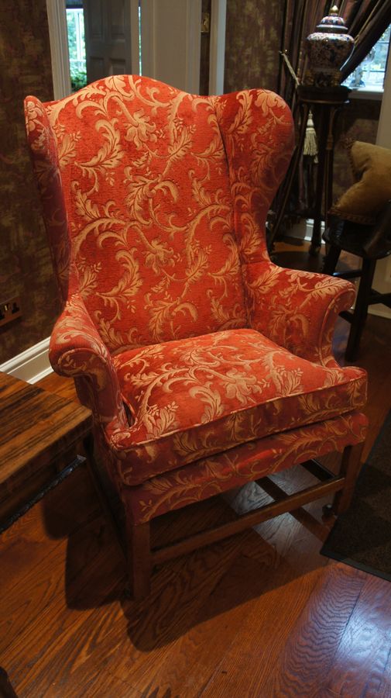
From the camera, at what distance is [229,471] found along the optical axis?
137cm

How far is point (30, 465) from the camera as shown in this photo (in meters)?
0.87

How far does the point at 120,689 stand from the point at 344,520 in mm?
762

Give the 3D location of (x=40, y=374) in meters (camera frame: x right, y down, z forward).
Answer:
(-0.60, 0.10, 2.30)

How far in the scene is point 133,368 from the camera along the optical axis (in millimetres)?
1521

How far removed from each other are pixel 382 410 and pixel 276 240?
6.73 ft

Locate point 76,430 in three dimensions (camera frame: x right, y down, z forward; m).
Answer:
(-0.19, 0.13, 0.95)

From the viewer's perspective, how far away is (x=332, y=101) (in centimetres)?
312

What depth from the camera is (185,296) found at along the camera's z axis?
171 cm

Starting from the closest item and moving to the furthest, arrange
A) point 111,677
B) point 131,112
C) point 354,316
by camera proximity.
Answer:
point 111,677, point 131,112, point 354,316

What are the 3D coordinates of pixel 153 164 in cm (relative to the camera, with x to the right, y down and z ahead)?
(-12, -51, 164)

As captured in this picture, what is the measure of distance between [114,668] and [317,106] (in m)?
2.93

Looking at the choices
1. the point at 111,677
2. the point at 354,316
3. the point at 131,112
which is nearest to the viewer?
the point at 111,677

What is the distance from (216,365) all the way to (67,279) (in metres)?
0.44

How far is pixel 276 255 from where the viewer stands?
365 cm

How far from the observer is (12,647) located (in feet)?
4.31

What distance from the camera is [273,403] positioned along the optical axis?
1.37 m

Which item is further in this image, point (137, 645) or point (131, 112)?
point (131, 112)

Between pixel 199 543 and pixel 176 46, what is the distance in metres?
2.36

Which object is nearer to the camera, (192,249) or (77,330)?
(77,330)

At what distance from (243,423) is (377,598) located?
569 millimetres

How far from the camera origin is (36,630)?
1.35m

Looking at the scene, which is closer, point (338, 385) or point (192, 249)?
point (338, 385)
